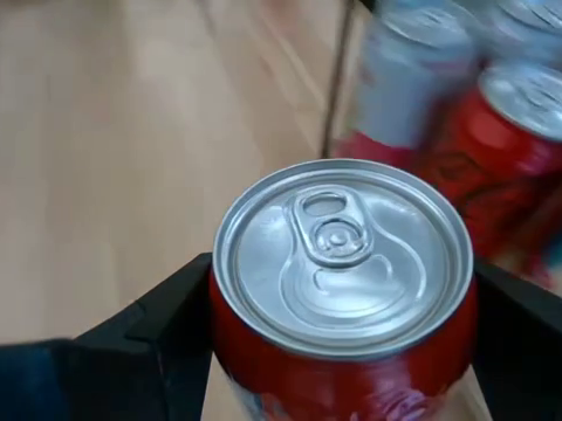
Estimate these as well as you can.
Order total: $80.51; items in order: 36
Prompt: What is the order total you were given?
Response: The order total is $80.51.

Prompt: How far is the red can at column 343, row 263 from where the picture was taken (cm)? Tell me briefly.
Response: Close to 7.5 cm.

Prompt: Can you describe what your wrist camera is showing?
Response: A red drink can with a silver top is held between dark gripper fingers, with more cans to the upper right and a pale, blurry surface on the left.

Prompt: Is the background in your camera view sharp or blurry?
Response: The background is blurry.

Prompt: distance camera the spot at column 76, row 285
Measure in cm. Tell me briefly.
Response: The spot at column 76, row 285 sits about 27.4 cm away.

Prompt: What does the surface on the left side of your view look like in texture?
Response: Pale tan, like light wood

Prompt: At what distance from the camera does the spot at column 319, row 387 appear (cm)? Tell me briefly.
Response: It's about 6.7 cm away.

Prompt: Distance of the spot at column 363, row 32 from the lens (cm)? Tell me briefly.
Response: Somewhere near 50.9 cm.

